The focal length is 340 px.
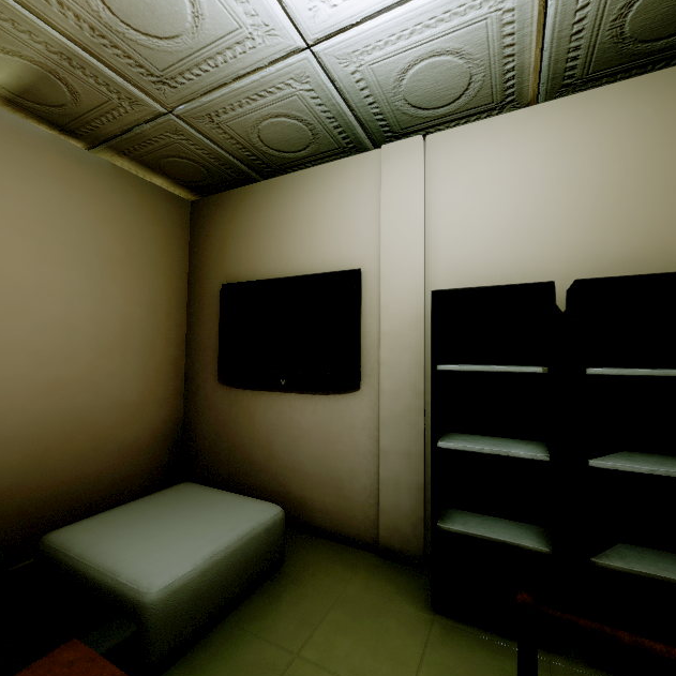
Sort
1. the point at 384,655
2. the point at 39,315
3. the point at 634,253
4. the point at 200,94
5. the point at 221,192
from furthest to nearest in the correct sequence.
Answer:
the point at 221,192
the point at 39,315
the point at 200,94
the point at 634,253
the point at 384,655

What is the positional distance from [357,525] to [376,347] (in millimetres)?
1236

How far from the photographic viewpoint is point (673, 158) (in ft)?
5.61

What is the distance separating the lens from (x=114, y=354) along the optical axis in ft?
8.74

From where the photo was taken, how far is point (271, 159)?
2.59 metres

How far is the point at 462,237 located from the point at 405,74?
3.05ft

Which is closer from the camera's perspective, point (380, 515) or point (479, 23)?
point (479, 23)

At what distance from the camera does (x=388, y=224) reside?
2352 mm

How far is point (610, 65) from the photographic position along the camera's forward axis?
5.68ft

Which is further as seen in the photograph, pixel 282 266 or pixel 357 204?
pixel 282 266

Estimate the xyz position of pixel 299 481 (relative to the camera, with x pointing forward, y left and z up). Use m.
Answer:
(2.59, 0.29, -1.09)

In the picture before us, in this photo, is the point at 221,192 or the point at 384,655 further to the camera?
the point at 221,192

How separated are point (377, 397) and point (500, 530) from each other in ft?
3.29

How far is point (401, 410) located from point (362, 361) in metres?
0.43

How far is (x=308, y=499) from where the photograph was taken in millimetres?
2550

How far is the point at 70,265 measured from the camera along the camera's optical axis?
2411 millimetres

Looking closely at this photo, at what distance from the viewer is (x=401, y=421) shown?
2237 mm

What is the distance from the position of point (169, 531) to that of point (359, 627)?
3.53ft

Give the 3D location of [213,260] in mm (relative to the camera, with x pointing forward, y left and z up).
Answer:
(3135, 1132, 705)

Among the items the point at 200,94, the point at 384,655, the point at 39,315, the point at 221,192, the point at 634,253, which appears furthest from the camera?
the point at 221,192

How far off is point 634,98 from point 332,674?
122 inches

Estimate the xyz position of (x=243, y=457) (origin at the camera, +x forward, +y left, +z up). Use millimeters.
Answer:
(2851, 783, -998)

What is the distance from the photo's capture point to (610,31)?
155 cm
